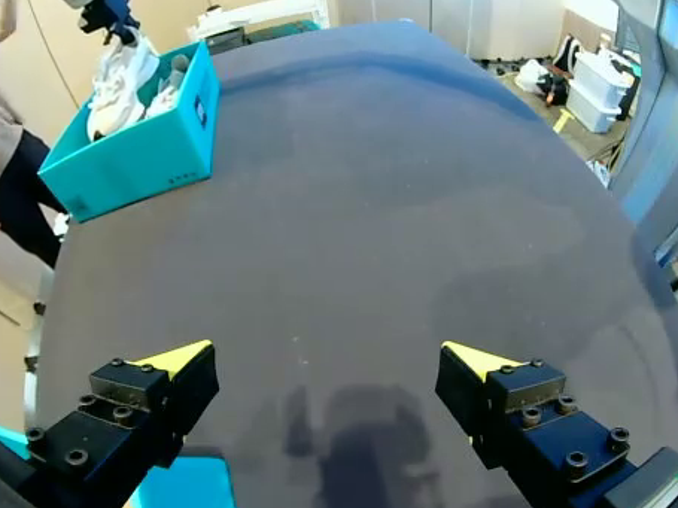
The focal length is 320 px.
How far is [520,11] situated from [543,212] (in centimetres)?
256.7

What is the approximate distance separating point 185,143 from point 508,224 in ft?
1.547

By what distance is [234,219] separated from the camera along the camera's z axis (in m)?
0.418

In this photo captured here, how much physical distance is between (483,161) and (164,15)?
255.5 centimetres

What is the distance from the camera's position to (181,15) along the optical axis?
5.397 ft

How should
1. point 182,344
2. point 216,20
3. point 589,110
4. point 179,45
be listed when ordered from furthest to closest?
point 179,45 → point 589,110 → point 216,20 → point 182,344

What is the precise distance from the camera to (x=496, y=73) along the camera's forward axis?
2110mm

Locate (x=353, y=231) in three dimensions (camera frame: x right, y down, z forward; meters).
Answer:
(0.018, -0.028, 0.390)

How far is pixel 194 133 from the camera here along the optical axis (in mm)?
424

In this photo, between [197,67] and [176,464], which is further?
[197,67]

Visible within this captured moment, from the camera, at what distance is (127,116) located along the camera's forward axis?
1.405ft

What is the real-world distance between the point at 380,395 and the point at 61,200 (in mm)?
589

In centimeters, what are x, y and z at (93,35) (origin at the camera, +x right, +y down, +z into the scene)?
(-178.0, -153.7, 131.5)

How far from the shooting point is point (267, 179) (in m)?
0.457

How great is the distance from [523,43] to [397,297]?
9.542ft

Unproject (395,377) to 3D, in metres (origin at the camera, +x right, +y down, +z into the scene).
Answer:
(0.056, 0.122, 0.290)

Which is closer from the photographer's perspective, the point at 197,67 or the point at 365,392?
the point at 365,392

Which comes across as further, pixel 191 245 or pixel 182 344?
pixel 191 245

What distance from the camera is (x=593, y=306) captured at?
0.295 m

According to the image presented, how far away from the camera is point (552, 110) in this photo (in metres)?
1.794

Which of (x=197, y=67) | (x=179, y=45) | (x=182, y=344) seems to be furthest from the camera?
(x=179, y=45)

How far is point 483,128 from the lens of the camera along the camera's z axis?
48.7 centimetres

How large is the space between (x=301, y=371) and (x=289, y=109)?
0.483 meters
